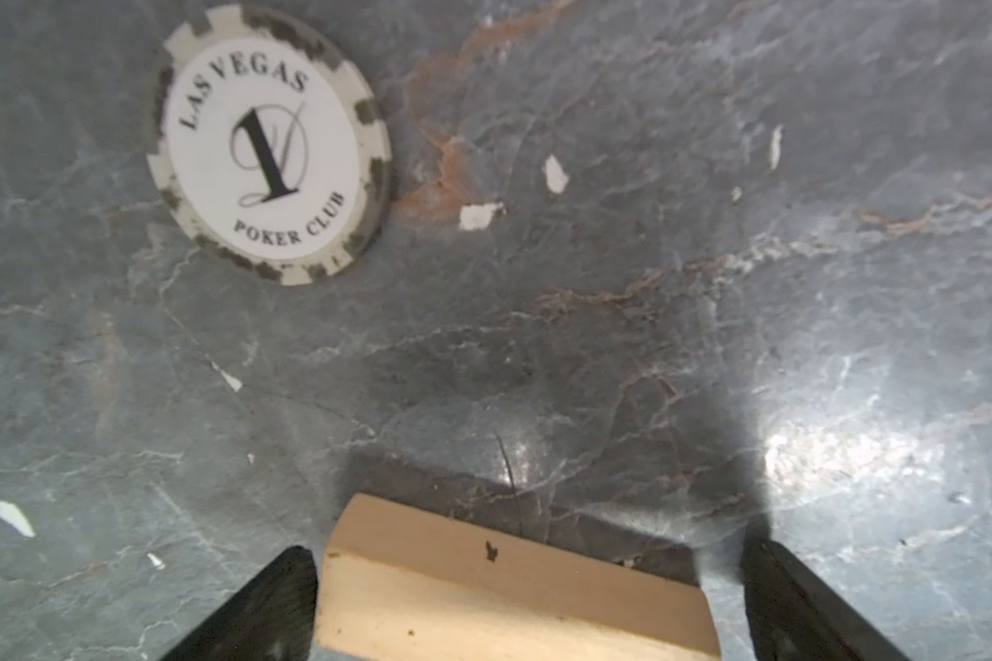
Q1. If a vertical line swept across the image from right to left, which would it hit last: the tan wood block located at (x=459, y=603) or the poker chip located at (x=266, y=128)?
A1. the poker chip

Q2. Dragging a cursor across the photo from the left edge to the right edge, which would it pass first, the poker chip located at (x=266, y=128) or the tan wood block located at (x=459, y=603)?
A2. the poker chip

